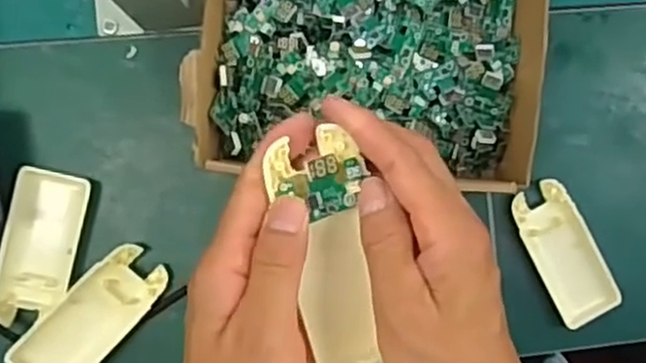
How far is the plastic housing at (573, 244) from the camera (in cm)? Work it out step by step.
Edge pixels: (537, 182), (603, 315)
Real size: about 10.8 cm
Apparent size = sqrt((603 - 537)^2 + (315 - 182)^2) = 148 px
Focal length: about 730 px
Depth = focal length * real size / apparent size = 730 * 10.8 / 148 = 53.3 cm
